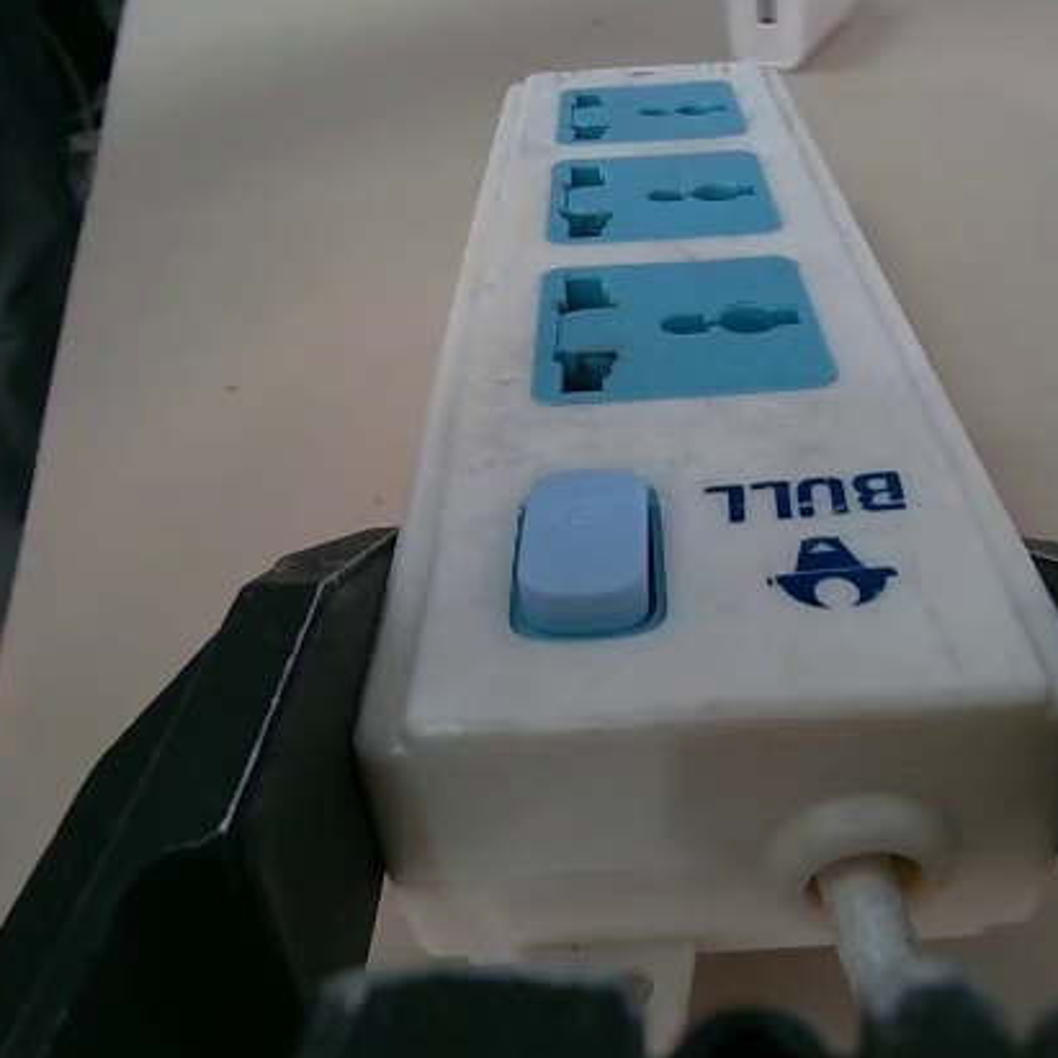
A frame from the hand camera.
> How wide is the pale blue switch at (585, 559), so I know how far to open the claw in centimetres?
1.1 cm
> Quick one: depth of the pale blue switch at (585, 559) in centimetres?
8.0 cm
